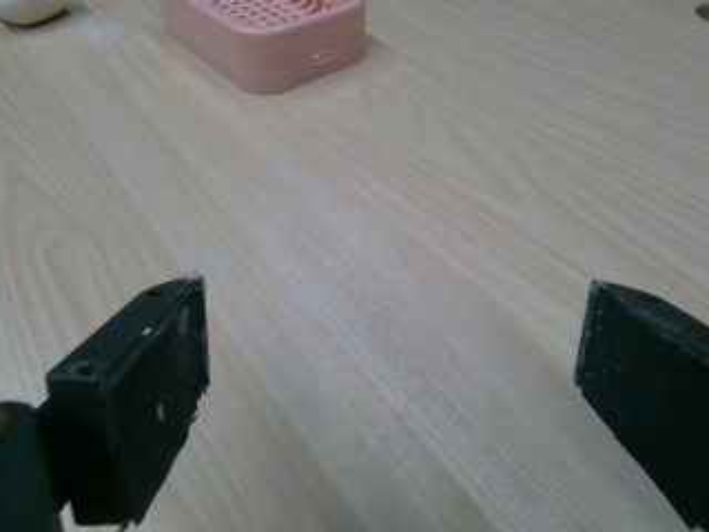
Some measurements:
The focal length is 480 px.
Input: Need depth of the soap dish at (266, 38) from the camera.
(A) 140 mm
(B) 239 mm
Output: (B)
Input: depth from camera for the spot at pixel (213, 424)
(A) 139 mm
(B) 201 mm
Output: (A)
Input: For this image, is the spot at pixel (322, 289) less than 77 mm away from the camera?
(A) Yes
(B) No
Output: (B)
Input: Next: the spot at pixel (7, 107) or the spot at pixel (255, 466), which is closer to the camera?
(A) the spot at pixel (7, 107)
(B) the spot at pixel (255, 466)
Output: (B)
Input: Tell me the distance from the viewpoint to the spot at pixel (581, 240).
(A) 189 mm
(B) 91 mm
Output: (A)
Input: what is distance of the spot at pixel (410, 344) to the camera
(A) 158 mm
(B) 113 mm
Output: (A)
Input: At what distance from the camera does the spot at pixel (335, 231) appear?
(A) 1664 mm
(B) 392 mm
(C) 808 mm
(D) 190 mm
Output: (D)
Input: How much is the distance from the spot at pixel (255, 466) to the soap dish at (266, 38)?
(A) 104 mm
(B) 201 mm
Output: (B)
